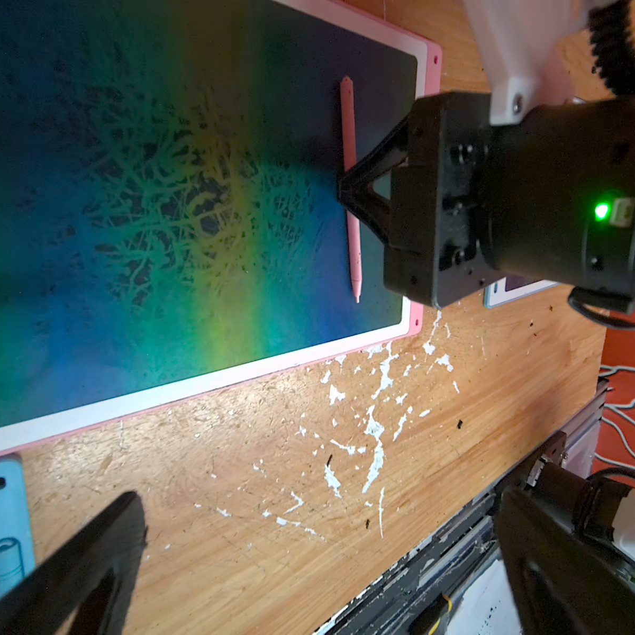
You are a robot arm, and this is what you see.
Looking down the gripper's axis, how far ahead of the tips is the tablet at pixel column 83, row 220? 7.8 cm
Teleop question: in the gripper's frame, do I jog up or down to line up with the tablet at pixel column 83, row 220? up
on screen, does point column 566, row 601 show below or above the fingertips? below
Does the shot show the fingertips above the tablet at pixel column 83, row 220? no
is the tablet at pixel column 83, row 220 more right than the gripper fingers no
